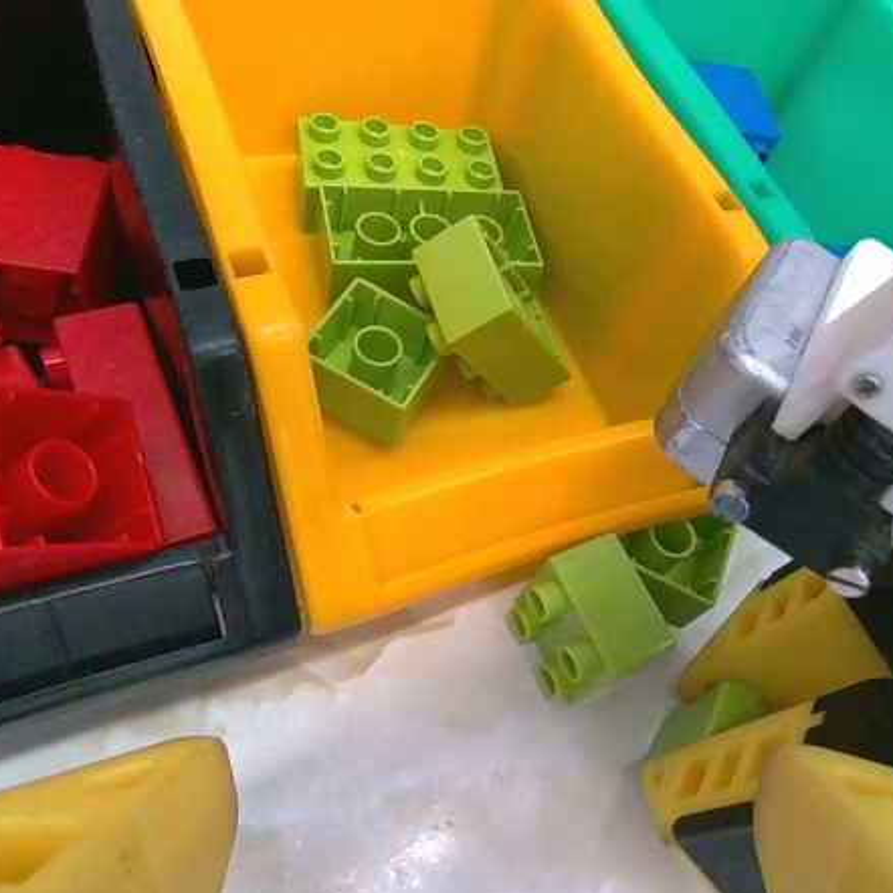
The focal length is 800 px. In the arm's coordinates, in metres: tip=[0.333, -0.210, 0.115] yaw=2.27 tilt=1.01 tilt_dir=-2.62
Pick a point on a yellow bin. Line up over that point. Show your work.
Yellow bin: pixel (491, 485)
Going straight down, the gripper lands at: (375, 863)
Offset right in the image ~ 0.014 m
Offset up in the image ~ 0.074 m
Image right, in the arm's axes = (cos(yaw), sin(yaw)) = (cos(2.27), sin(2.27)) = (-0.644, 0.765)
Image up, in the arm's axes = (-sin(yaw), cos(yaw)) = (-0.765, -0.644)
Move = offset right * image right + offset up * image up = 0.014 * (-0.644, 0.765) + 0.074 * (-0.765, -0.644) = (-0.066, -0.037) m
Goal = tip + move = (0.333, -0.210) + (-0.066, -0.037) = (0.267, -0.247) m
Distance to move = sqrt((-0.066)**2 + (-0.037)**2) = 0.076 m
Lined up already (within 0.02 m)? 0.076 >= 0.02, so no
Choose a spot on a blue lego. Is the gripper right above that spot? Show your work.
Blue lego: pixel (734, 85)
Going straight down, the gripper lands at: (375, 863)
Offset right in the image ~ 0.105 m
Offset up in the image ~ 0.259 m
Image right, in the arm's axes = (cos(yaw), sin(yaw)) = (cos(2.27), sin(2.27)) = (-0.644, 0.765)
Image up, in the arm's axes = (-sin(yaw), cos(yaw)) = (-0.765, -0.644)
Move = offset right * image right + offset up * image up = 0.105 * (-0.644, 0.765) + 0.259 * (-0.765, -0.644) = (-0.266, -0.086) m
Goal = tip + move = (0.333, -0.210) + (-0.266, -0.086) = (0.067, -0.296) m
Distance to move = sqrt((-0.266)**2 + (-0.086)**2) = 0.280 m
Lined up (within 0.02 m)? 0.280 >= 0.02, so no
